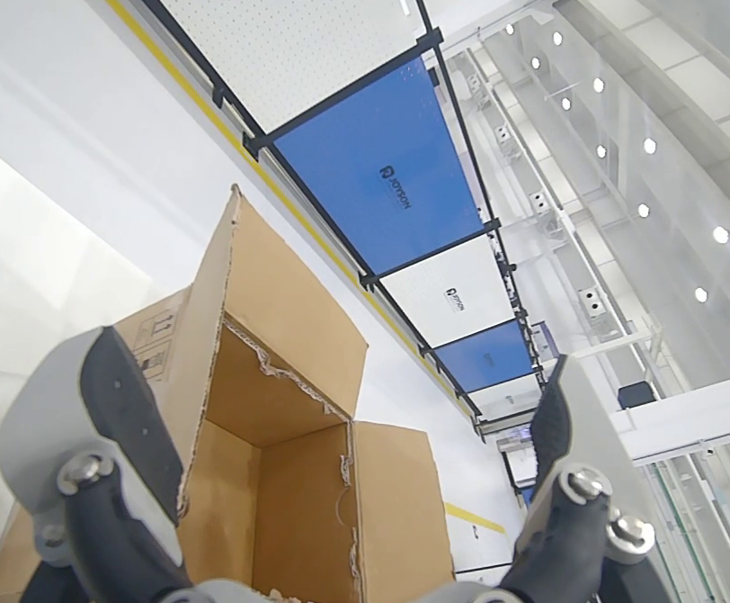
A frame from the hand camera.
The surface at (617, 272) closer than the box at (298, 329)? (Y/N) N.
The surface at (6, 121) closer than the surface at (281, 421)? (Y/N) N.
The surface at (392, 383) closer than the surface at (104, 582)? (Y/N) N.
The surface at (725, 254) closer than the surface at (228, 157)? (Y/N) N.
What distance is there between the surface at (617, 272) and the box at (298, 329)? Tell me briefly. Somewhere around 7.12 meters.
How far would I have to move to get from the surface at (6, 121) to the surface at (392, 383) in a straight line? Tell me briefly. Somewhere around 2.64 meters.
